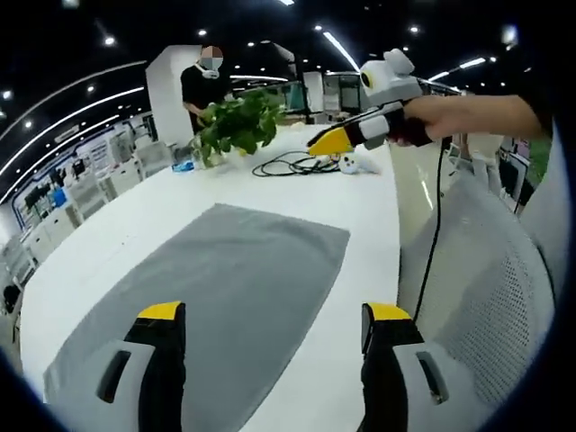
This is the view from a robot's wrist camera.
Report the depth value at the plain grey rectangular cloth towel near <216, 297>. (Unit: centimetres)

Approximately 25.0 cm.

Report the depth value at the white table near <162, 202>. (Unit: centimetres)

Approximately 56.0 cm.

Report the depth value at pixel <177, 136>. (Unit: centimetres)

Approximately 272.9 cm.

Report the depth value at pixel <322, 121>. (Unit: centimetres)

Approximately 295.3 cm.

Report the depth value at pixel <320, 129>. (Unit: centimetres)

Approximately 134.6 cm.

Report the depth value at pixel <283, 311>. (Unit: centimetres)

Approximately 22.4 cm.

